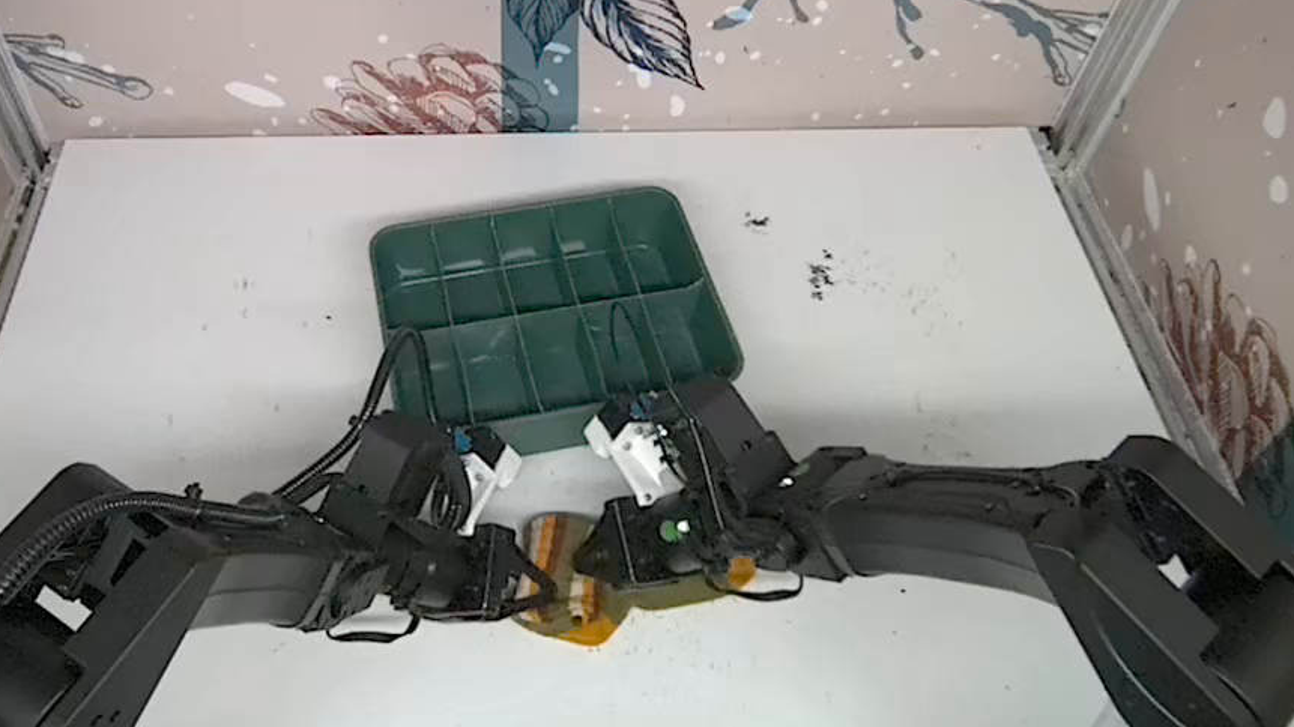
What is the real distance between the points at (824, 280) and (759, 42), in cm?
26.9
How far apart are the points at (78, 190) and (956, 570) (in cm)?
97.7
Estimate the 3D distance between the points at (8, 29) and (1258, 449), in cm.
126.9
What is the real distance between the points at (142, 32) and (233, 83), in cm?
11.5
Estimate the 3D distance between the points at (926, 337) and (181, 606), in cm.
80.9
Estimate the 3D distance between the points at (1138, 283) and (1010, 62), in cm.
26.9
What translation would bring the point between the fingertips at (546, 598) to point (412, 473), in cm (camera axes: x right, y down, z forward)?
-9.9, -12.6, -11.6
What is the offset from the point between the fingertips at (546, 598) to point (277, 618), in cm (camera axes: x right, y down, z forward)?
-16.9, -6.8, -24.0
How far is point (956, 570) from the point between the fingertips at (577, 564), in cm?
37.4
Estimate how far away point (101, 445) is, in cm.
100.2
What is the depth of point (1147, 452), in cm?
52.1
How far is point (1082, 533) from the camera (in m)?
0.492
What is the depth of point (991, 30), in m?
1.168
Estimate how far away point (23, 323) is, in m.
1.080
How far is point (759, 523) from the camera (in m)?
0.705
